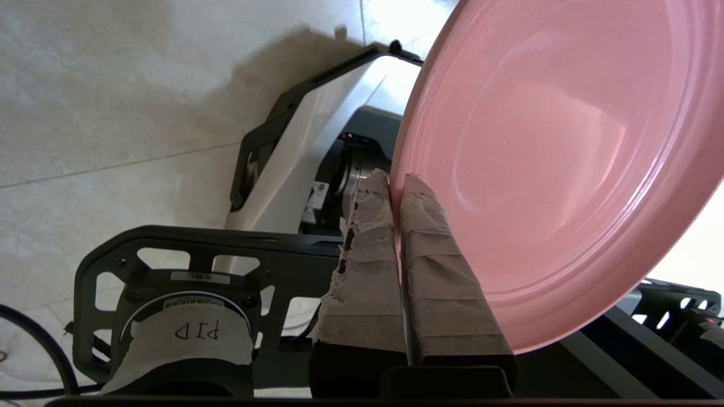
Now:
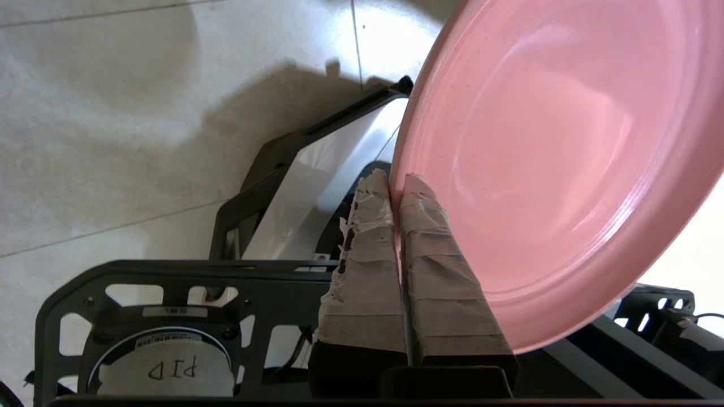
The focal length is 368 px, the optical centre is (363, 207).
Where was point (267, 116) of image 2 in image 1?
[285, 71]
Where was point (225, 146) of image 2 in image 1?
[250, 95]
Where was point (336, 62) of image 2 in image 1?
[343, 28]
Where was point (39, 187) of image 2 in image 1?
[106, 119]
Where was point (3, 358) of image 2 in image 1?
[75, 256]
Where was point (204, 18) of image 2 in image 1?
out of view
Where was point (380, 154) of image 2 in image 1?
[369, 100]
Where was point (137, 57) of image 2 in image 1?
[184, 17]
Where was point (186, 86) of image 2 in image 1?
[221, 43]
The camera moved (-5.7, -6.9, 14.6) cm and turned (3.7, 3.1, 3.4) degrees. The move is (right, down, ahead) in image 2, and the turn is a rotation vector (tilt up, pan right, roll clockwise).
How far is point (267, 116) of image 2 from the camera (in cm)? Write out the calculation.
Same point in image 1: (285, 71)
Lens distortion: small
Corrected for the turn = (285, 71) rotated by (-3.7, -3.1, -3.4) degrees = (259, 101)
Parallax in y = 101 - 116 = -15 px
Pixels from centre = 101 - 207 = -106 px
Depth = (focal length * move down - pixels from centre * move ahead) / parallax = (368 * (-6.9) - (-106) * 14.6) / (-15) = (-2539.2 - (-1547.6)) / (-15) = -991.6 / (-15) = 66.1 cm
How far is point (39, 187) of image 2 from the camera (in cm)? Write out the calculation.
Same point in image 1: (106, 119)
Lens distortion: small
Corrected for the turn = (106, 119) rotated by (-3.7, -3.1, -3.4) degrees = (74, 157)
Parallax in x = 74 - 39 = 35 px
Pixels from centre = 74 - 363 = -289 px
Depth = (focal length * move right - pixels from centre * move ahead) / parallax = (368 * (-5.7) - (-289) * 14.6) / 35 = (-2097.6 - (-4219.4)) / 35 = 2121.8 / 35 = 60.6 cm
